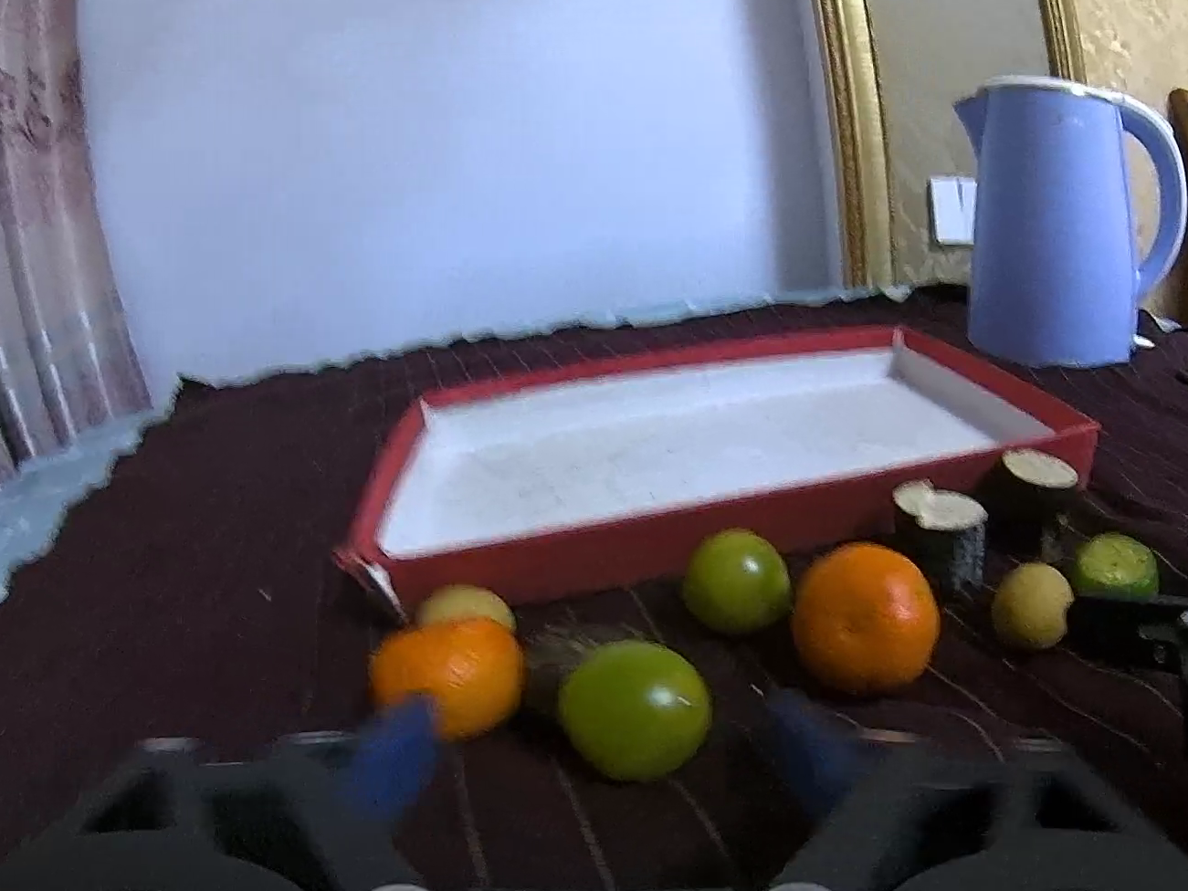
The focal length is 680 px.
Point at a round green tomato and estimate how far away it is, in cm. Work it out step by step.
Pixel: (636, 706)
Edge pixels: (586, 660), (686, 760)
Size in pixels = √((686 - 586)² + (760 - 660)²) = 141 px
Real size ≈ 3.4 cm
Depth = focal length · real size / size in pixels = 680 · 3.4 / 141 = 16.4 cm
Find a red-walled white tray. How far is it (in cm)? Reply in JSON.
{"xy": [590, 476], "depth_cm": 34.6}
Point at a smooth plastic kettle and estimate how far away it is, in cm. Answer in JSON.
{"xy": [1056, 286], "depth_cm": 40.3}
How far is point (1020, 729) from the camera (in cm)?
15.8
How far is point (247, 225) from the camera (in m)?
0.93
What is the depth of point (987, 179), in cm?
42.3
